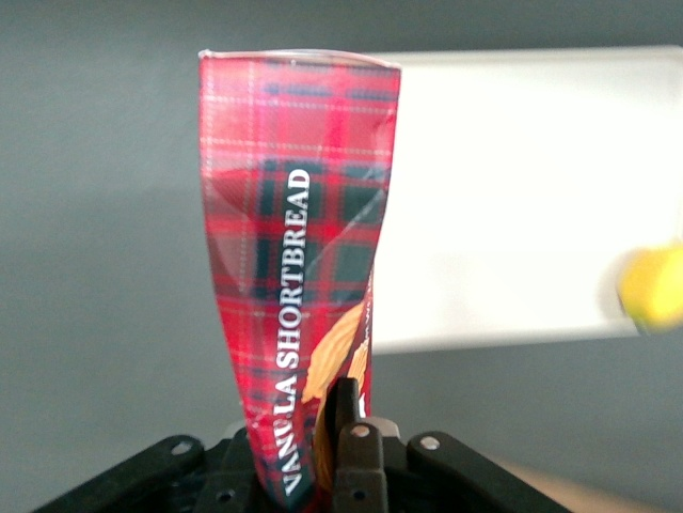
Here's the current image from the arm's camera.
Tell me the distance from the viewpoint to the spot at pixel <427, 179>. Report lengths in m.
0.381m

distance from the spot at pixel <427, 179> to the box @ <294, 290>? Report lengths in m.
0.319m

Tell me the distance from the viewpoint to the box @ <294, 290>. Report lengths in m.
0.085m

How far back from the lens is the spot at pixel <299, 490>? Report lengths in m.
0.097m

Which one is farther, camera-wise: the spot at pixel <107, 31> or the spot at pixel <130, 415>?
the spot at pixel <130, 415>

